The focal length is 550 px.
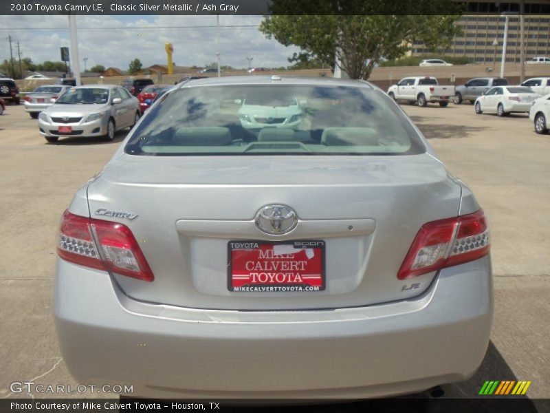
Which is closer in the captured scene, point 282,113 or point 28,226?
point 282,113

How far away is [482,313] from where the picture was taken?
225 centimetres

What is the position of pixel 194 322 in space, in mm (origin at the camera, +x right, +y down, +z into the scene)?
(-311, 449, 2119)

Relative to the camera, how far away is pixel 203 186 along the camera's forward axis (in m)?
2.17

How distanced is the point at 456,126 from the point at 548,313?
56.3 feet

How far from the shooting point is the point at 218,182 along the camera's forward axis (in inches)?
86.7

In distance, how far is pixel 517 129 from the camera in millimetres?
18969

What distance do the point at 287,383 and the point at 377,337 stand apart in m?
0.39

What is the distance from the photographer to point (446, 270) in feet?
7.41

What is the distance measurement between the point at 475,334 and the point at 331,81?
2109mm

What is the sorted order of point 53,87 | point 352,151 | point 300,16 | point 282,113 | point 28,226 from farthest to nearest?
point 53,87
point 300,16
point 28,226
point 282,113
point 352,151

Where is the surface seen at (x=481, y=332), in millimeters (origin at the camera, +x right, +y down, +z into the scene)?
(851, 519, 2250)

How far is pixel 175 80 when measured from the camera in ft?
203

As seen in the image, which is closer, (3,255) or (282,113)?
(282,113)

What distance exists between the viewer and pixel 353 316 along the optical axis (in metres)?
2.15

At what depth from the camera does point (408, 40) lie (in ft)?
55.8

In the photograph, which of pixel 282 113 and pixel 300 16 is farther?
pixel 300 16

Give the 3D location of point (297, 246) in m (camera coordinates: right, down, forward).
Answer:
(0.09, 0.16, 2.16)

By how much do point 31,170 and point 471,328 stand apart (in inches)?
390

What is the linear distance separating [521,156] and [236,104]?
10.5 m

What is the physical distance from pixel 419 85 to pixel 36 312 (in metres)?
32.1

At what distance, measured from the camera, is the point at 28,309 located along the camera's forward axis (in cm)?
407

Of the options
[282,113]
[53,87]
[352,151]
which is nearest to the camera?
[352,151]
